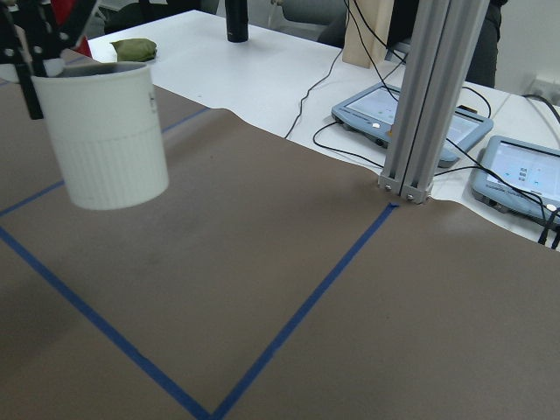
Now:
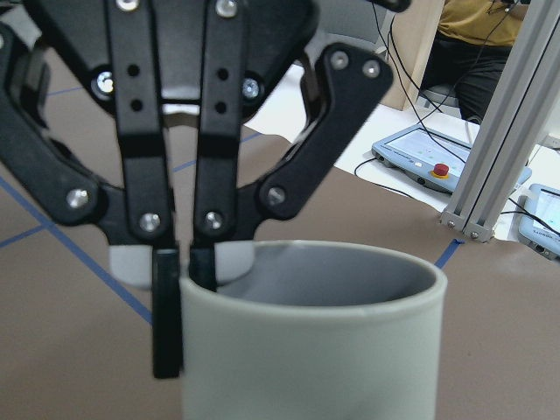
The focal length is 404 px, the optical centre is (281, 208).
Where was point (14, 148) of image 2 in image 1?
out of view
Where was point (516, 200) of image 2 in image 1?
[474, 155]
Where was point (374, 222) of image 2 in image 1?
[313, 191]
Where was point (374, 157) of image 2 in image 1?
[334, 121]
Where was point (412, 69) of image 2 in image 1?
[375, 24]
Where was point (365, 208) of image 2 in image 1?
[305, 178]
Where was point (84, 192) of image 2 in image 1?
out of view
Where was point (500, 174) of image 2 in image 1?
[427, 135]
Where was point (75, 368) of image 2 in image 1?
[2, 359]
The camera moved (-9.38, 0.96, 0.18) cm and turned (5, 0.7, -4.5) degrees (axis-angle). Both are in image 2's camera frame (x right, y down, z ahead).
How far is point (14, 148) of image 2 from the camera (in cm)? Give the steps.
Match in image 1: out of view, so can't triangulate
Depth ≈ 10.4 cm
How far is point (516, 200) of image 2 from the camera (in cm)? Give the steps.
Match in image 1: (474, 155)
Lens distortion: small
With the camera's turn undone = (474, 155) rotated by (-5, -0.7, 4.5) degrees = (469, 206)
Parallax in x = 469 − 516 = -47 px
Pixels from centre = 469 − 281 = 188 px
Depth = (focal length × move right − pixels from centre × move ahead) ÷ parallax = (404 × (-9.38) − 188 × 0.18) ÷ (-47) = (-3789.52 − 33.84) ÷ (-47) = -3823.36 ÷ (-47) = 81.3 cm
